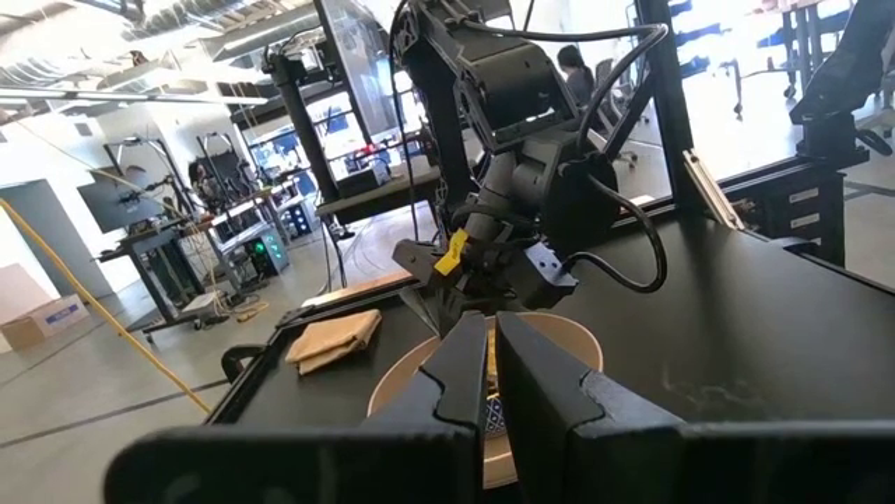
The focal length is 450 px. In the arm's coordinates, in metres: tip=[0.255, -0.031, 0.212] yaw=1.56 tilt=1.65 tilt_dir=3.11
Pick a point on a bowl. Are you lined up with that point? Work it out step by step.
Bowl: pixel (567, 333)
Where the gripper would land if lowered vertically: below the picture
Error right in the picture ≈ 0.052 m
Error up in the picture ≈ 0.297 m
Picture right, in the arm's axes = (cos(yaw), sin(yaw)) = (cos(1.56), sin(1.56)) = (0.011, 1.000)
Picture up, in the arm's axes = (-sin(yaw), cos(yaw)) = (-1.000, 0.011)
Move = error right * picture right + error up * picture up = 0.052 * (0.011, 1.000) + 0.297 * (-1.000, 0.011) = (-0.296, 0.055) m
New position = tip + move = (0.255, -0.031) + (-0.296, 0.055) = (-0.041, 0.024) m
Distance to move = sqrt((-0.296)^2 + 0.055^2) = 0.301 m
Lined up (within 0.02 m)? 0.301 >= 0.02, so no
